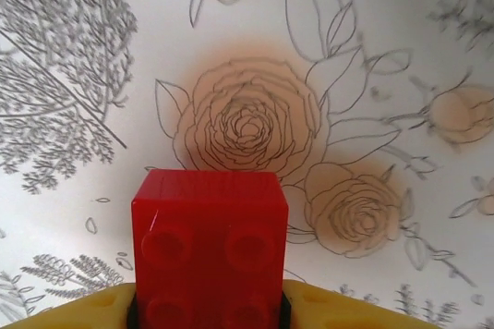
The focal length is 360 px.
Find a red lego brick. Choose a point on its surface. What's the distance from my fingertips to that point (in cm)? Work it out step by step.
Where the fingertips would meet: at (208, 297), depth ≈ 9.3 cm
Red lego brick: at (210, 229), depth ≈ 7.6 cm
Ahead = object depth − fingertip depth = 7.6 − 9.3 = -1.7 cm
Right of the fingertips ≈ 0.0 cm
Down from the fingertips ≈ -2.1 cm
Distance = √(ahead² + right² + down²) = √((-1.7)² + 0.0² + (-2.1)²) = 2.7 cm
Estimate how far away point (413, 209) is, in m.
0.105
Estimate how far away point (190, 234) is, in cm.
7.6
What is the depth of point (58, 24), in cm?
9.2
